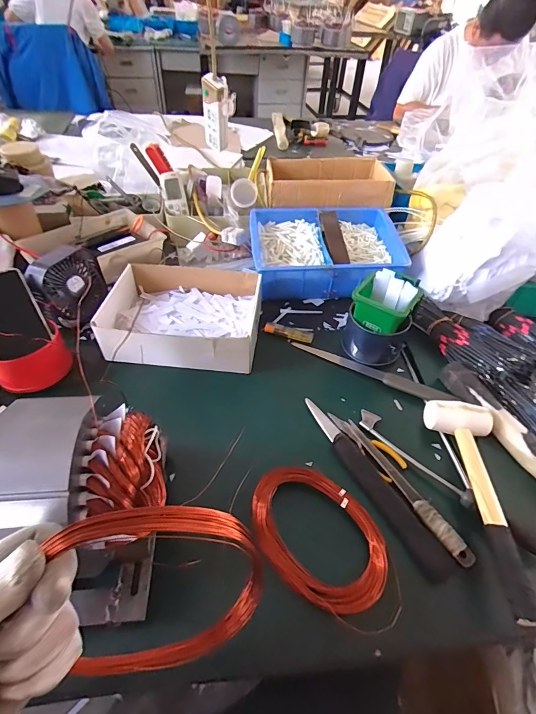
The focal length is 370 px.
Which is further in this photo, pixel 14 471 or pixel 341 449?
pixel 341 449

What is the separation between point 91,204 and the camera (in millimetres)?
849

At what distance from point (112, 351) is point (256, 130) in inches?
48.91

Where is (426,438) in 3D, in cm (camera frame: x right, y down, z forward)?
(22.3, 11.5, 52.7)

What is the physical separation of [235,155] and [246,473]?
109.1 centimetres

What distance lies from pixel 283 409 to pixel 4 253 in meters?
0.59

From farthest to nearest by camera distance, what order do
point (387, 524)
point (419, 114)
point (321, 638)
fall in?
point (419, 114), point (387, 524), point (321, 638)

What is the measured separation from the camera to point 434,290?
0.68m

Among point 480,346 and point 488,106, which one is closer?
point 480,346

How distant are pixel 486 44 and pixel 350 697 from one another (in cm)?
209.4

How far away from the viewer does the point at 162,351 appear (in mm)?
562

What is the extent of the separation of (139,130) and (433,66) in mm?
1450

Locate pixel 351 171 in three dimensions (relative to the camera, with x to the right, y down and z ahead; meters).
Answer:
(0.204, -0.457, 0.921)

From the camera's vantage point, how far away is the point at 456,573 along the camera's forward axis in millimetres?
442

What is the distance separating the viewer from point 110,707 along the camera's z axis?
86.4cm

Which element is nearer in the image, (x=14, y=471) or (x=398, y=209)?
(x=14, y=471)

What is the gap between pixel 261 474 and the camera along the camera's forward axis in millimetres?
474

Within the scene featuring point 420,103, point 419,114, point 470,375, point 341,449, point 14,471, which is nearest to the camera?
point 14,471

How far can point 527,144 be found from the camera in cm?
75.9

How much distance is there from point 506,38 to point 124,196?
1653 millimetres

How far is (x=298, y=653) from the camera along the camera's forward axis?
1.217 feet

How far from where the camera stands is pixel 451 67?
5.295 feet

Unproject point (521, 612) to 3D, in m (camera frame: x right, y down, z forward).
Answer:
(0.237, 0.238, 0.349)
